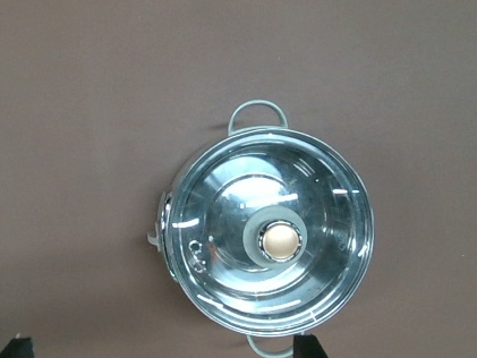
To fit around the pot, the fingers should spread 0.25 metres.
